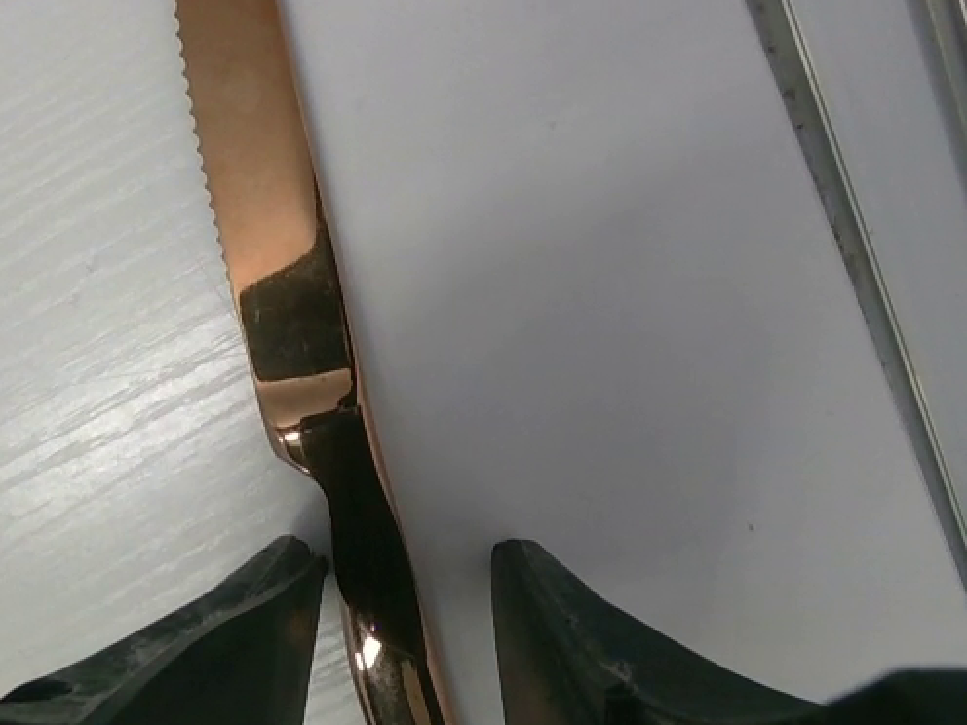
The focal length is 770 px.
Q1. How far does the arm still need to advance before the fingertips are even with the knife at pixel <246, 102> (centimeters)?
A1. About 4.7 cm

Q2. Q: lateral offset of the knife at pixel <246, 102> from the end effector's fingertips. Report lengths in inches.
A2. Left: 1.0 in

